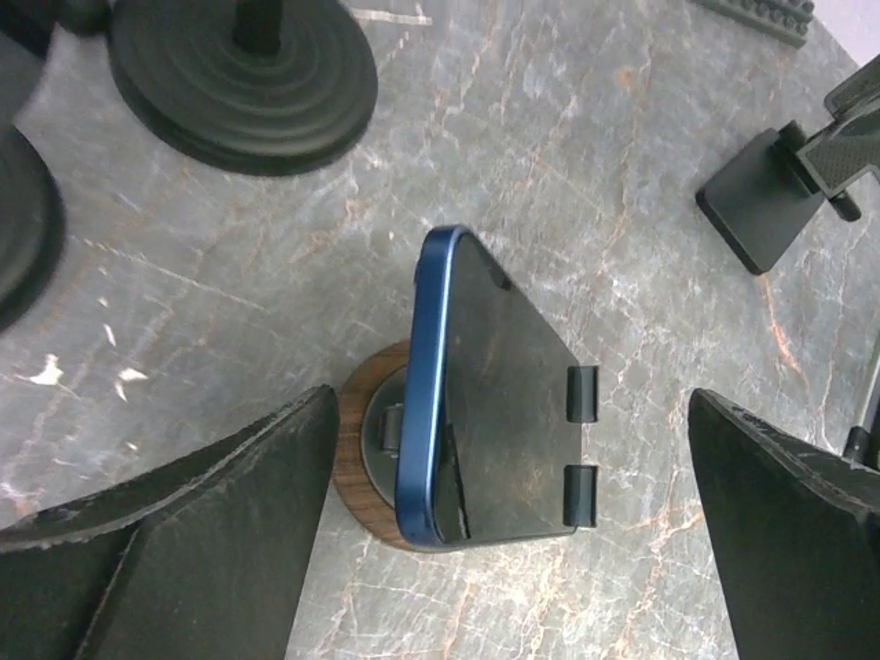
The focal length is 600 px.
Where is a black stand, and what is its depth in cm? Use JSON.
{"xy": [245, 76], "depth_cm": 25.6}
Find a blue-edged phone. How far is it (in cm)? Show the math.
Location: (491, 440)
Endpoints: (481, 543), (505, 273)
Size in pixels = √((505 - 481)² + (543 - 273)²) = 271 px
Physical size ≈ 7.0 cm
Distance from the camera = focal length × physical size / size in pixels = 600 × 7.0 / 271 = 15.5 cm
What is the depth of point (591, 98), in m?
0.38
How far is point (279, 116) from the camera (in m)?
0.26
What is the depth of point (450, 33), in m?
0.34
